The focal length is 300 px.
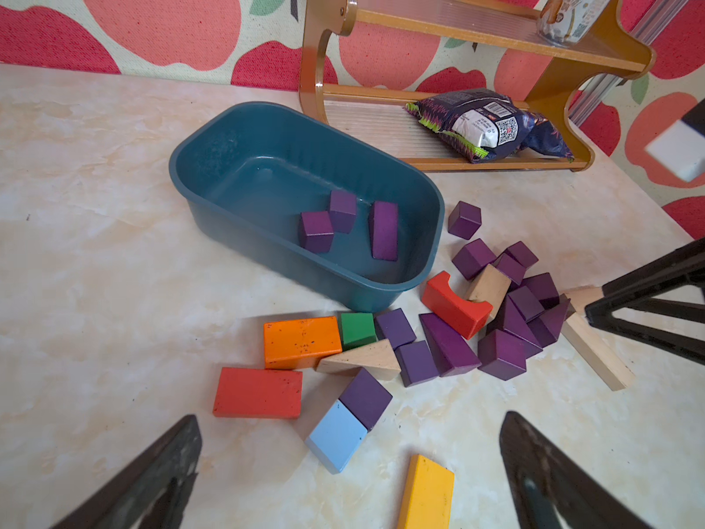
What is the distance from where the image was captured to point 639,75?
0.446 meters

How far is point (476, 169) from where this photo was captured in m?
0.445

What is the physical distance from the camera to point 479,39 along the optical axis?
0.330 m

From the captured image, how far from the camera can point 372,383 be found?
225 mm

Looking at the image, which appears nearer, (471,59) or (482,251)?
(482,251)

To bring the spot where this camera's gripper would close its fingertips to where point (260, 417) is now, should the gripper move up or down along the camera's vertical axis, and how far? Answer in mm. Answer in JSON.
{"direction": "down", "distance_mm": 54}

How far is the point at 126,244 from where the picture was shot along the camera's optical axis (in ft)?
0.867

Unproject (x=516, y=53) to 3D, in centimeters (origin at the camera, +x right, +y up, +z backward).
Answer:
(32.2, 38.9, -58.0)

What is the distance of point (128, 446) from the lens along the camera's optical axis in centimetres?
19.2

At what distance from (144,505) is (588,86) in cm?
97.0

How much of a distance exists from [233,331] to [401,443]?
0.159 m

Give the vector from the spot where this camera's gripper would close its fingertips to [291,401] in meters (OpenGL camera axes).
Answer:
(-0.043, -0.045, -0.120)

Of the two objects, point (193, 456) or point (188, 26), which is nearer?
point (193, 456)

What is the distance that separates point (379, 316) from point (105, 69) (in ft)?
1.658

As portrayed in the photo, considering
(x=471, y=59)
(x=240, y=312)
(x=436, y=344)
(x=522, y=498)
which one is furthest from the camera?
(x=471, y=59)

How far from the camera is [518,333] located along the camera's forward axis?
0.284 m

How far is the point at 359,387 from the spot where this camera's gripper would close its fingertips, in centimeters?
12.9

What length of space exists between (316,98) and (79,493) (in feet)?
1.324

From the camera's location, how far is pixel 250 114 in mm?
317

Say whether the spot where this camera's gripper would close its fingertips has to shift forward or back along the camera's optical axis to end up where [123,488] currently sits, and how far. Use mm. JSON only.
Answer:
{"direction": "back", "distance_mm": 30}

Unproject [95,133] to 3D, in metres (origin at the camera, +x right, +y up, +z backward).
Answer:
(-0.290, 0.138, -0.325)

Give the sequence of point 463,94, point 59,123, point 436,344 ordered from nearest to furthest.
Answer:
point 436,344 < point 59,123 < point 463,94

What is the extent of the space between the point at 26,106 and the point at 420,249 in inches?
18.15

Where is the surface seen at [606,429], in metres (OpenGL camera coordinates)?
(0.239, -0.145, -0.285)

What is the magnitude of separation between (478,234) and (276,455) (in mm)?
327

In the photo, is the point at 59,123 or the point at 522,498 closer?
the point at 522,498

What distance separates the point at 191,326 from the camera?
0.241 metres
